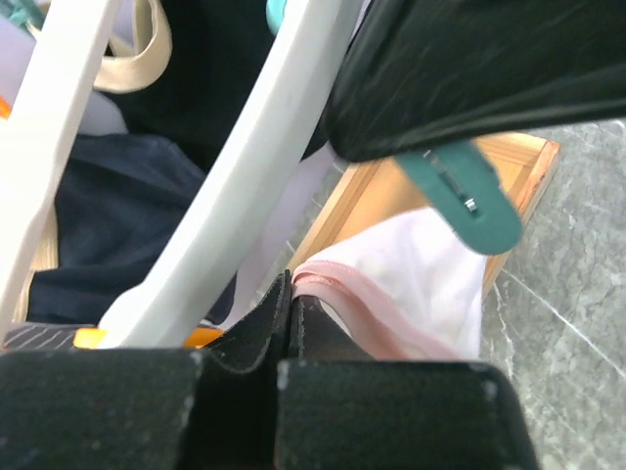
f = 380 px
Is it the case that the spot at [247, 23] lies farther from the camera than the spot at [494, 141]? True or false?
false

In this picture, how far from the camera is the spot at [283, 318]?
around 9.8cm

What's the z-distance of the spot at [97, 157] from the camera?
around 35.3cm

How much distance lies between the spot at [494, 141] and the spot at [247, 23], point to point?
around 34.0cm

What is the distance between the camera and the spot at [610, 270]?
around 41.3cm

